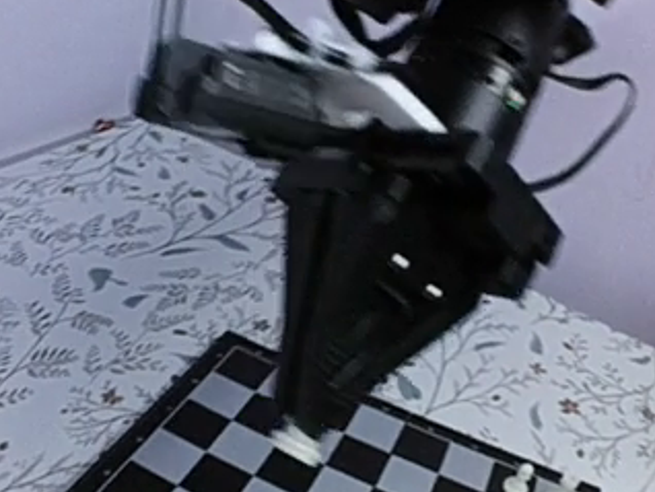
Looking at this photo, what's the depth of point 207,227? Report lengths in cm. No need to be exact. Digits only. 63
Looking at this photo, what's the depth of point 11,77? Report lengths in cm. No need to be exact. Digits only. 65
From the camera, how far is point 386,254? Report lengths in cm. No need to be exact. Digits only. 23
